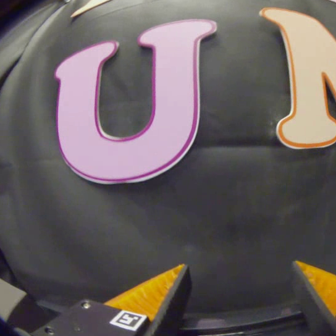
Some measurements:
Ranking the small square marker seen at (129, 320) and the point at (200, 73) by depth, the farther comes out as the point at (200, 73).
The point at (232, 259) appears at a camera distance of 0.302 m.
The image puts the point at (223, 68) at a depth of 0.280 m.
The z-distance from the camera to the point at (114, 189) is 0.332 m.
As the crow flies, the small square marker seen at (129, 320) to the point at (223, 68) is 0.348 m.
The z-distance from the camera to the point at (261, 59) is 0.265 m.
Measured from the camera, the point at (165, 52) is 0.285 m away.
